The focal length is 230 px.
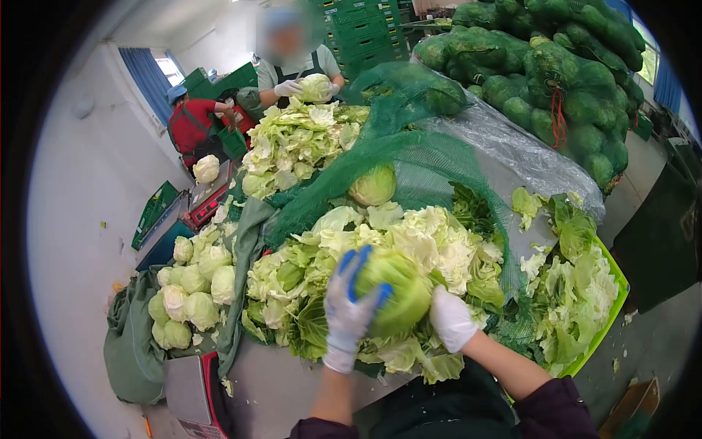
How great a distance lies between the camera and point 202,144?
3.979 ft

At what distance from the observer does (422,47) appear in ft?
3.119

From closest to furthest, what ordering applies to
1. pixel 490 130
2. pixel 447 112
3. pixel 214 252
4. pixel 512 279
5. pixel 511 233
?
pixel 512 279
pixel 511 233
pixel 214 252
pixel 490 130
pixel 447 112

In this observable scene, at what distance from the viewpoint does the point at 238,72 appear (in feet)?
6.731

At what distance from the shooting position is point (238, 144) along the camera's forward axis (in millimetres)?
1627

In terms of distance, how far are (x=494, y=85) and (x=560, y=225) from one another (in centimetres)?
63.5

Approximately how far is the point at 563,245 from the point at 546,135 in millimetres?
468

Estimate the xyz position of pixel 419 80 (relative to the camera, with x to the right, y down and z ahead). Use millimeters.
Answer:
(240, -736, 903)

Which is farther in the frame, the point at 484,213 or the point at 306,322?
the point at 484,213

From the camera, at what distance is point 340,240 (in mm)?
524

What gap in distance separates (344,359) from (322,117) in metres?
0.844

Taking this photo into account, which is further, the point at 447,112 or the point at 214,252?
the point at 447,112

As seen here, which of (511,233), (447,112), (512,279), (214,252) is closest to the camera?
(512,279)

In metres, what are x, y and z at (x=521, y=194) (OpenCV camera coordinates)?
(0.471, -0.114, 0.583)

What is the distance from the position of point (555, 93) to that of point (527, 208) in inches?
17.92

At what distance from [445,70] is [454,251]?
105.8 centimetres

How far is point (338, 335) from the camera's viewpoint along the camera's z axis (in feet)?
1.063

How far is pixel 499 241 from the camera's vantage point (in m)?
0.519

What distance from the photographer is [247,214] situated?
25.63 inches

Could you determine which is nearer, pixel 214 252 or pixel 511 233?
pixel 511 233

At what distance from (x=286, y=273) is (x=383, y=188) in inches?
13.33

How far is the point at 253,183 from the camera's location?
0.791 metres

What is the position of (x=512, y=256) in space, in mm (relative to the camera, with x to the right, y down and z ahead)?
(328, 60, 447)
